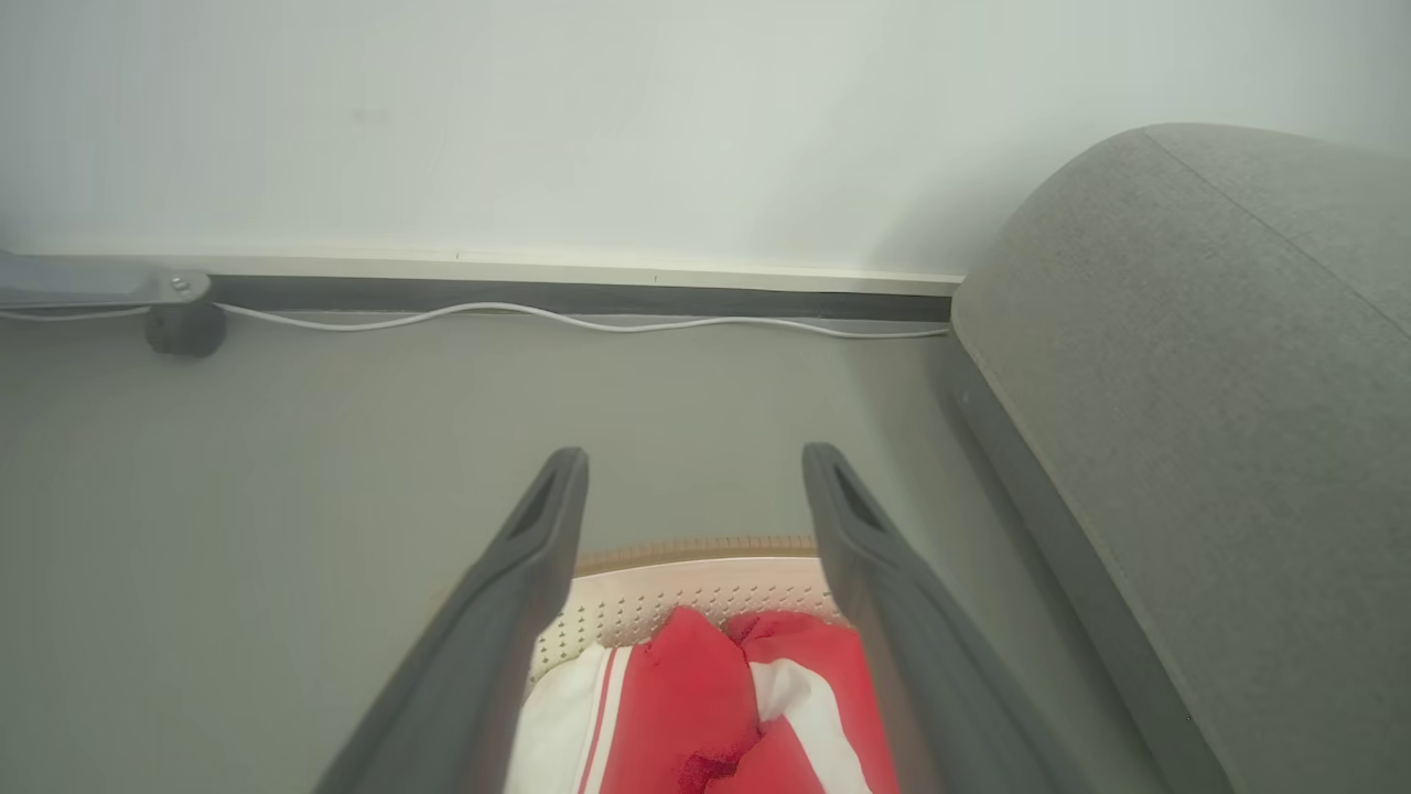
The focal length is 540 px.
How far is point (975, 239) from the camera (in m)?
0.690
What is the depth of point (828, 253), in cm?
66.9
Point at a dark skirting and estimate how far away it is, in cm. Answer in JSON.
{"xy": [574, 296], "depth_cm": 63.8}
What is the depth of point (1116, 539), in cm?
40.4
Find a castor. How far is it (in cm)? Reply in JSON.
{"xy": [185, 326], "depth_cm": 50.0}
